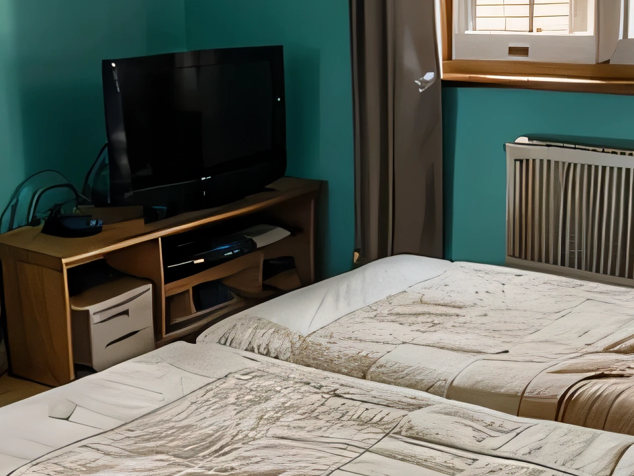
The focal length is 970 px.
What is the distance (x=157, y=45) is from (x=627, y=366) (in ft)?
8.66

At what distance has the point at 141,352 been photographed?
141 inches

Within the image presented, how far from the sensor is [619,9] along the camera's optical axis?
3346 millimetres

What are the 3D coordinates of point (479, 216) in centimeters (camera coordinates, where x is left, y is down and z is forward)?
(-62, -8, 373)

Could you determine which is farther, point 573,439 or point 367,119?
point 367,119

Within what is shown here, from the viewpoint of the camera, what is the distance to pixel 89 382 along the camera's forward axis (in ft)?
6.97

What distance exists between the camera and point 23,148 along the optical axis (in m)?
3.64

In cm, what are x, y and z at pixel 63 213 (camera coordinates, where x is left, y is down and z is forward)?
(99, -10, 374)

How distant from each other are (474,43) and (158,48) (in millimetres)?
1374

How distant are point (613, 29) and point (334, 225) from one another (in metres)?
1.37

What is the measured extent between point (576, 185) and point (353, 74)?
94cm

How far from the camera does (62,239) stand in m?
3.43

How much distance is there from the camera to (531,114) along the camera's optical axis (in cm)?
353

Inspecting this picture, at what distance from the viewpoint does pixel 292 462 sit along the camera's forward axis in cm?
176

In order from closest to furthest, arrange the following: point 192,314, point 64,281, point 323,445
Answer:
point 323,445
point 64,281
point 192,314

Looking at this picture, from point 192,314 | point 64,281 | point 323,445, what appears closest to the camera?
point 323,445

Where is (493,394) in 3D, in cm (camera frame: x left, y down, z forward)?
(-38, 34, 212)

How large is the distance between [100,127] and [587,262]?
196 cm

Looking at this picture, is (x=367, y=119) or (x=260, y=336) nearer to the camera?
(x=260, y=336)

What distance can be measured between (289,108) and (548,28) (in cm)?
112

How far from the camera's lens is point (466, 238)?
12.4 ft

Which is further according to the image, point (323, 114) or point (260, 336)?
point (323, 114)

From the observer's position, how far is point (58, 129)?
148 inches
